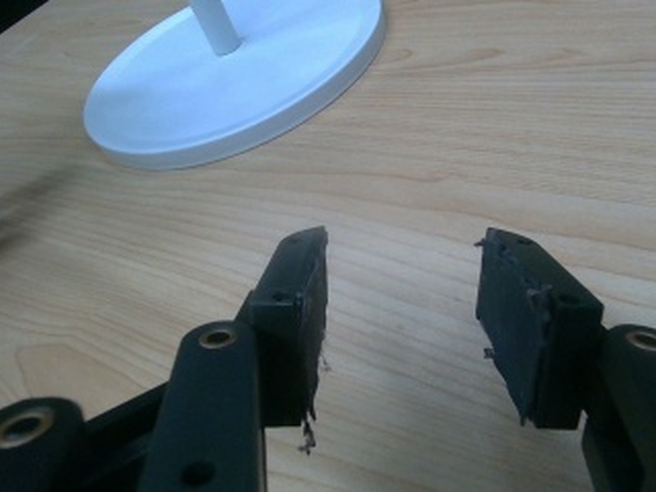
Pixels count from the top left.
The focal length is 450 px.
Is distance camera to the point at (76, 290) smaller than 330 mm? yes
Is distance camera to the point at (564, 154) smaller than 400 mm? yes
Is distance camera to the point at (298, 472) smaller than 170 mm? yes
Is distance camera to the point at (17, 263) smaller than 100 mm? no
